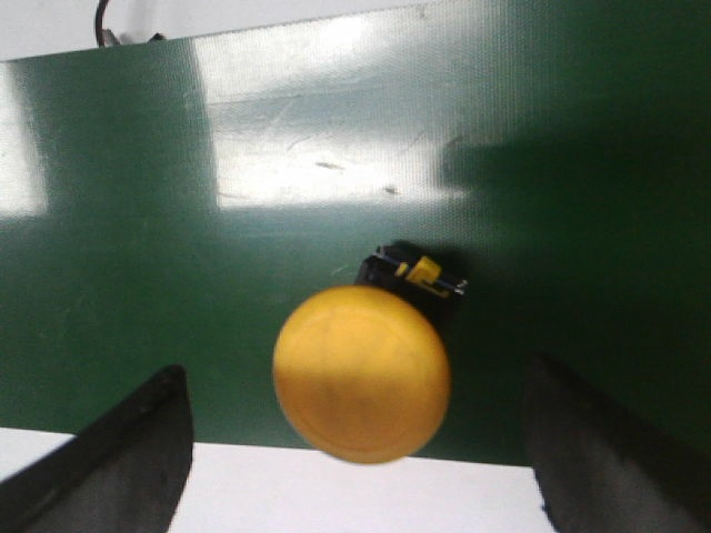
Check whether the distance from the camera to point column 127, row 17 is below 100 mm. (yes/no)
No
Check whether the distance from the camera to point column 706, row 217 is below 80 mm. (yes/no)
No
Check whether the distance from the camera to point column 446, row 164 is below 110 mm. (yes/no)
No
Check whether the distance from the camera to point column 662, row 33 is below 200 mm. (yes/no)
Yes
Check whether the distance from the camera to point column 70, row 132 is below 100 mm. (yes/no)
No
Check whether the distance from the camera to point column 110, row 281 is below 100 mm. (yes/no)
No
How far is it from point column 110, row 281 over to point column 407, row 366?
143 mm
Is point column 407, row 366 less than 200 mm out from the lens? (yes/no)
Yes
